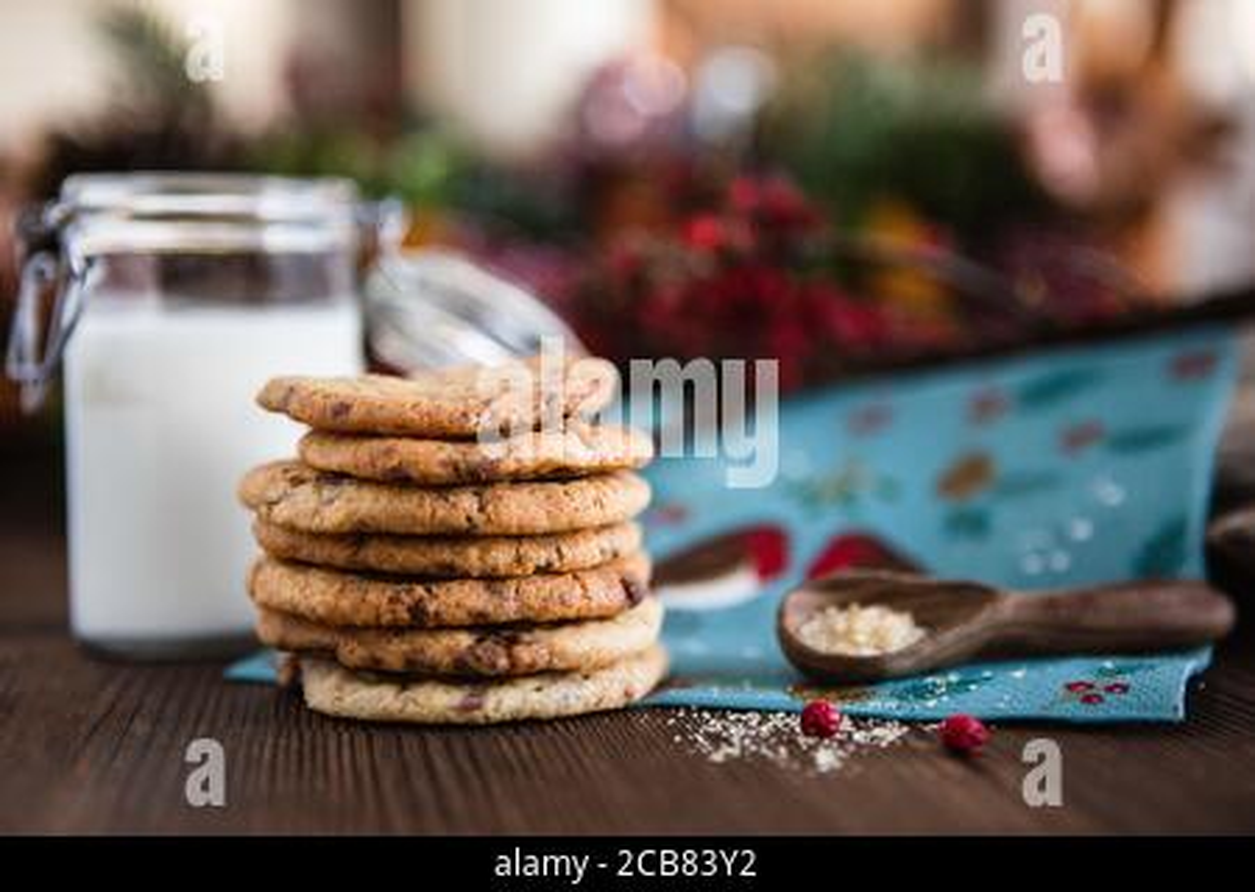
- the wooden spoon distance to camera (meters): 0.53
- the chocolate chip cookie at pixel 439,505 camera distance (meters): 0.48
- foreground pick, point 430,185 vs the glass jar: glass jar
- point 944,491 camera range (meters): 0.63
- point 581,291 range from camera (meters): 0.72
